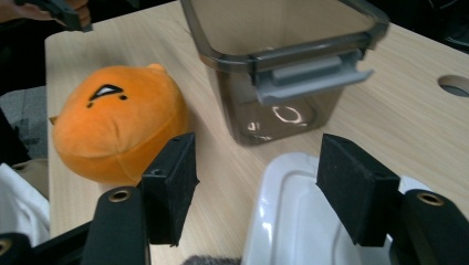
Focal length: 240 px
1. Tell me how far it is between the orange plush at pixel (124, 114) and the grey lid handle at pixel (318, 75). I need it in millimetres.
~161 mm
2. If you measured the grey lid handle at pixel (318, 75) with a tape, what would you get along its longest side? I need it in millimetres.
~84 mm
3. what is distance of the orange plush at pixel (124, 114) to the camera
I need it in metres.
~0.196 m
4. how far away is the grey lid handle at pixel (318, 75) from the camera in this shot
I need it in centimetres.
~19.5 cm
